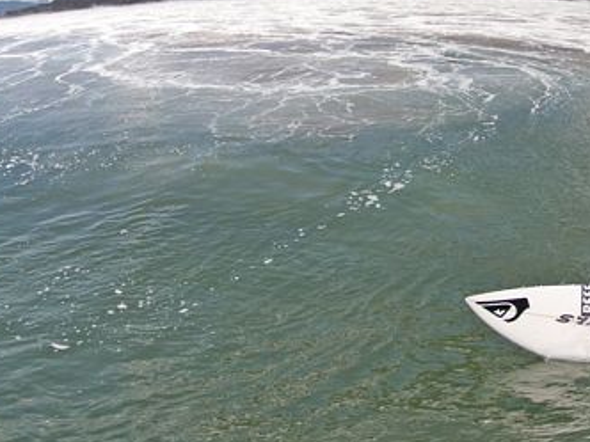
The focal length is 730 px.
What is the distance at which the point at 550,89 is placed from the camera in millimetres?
23153

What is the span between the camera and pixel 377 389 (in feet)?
21.7

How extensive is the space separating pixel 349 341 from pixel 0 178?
10986 millimetres

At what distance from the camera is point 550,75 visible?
26195 mm

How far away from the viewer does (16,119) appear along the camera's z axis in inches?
891

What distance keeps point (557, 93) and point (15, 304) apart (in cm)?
1817

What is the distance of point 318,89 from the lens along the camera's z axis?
23.8 meters

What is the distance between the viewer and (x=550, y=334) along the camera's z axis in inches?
277

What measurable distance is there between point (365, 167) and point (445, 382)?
8.27m

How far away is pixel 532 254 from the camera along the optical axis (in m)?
9.86

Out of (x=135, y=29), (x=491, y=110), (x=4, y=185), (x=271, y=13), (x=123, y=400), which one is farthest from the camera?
(x=271, y=13)

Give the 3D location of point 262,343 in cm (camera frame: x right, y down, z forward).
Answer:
(-32, 129, 786)

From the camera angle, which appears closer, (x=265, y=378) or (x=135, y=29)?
(x=265, y=378)

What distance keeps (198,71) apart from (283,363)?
22.9 m

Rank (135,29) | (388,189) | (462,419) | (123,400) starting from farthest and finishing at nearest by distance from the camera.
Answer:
(135,29) > (388,189) > (123,400) > (462,419)

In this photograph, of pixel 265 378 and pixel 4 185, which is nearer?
pixel 265 378

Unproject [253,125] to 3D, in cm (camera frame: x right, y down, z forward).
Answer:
(-101, -243, 1891)

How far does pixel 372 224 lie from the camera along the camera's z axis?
1133 cm

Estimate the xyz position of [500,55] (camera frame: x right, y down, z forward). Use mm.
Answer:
(9234, -7472, 32031)

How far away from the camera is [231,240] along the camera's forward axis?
11.1 m

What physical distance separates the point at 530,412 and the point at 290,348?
2.73m

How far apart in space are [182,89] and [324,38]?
17.8 meters

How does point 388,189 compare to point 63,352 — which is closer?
point 63,352
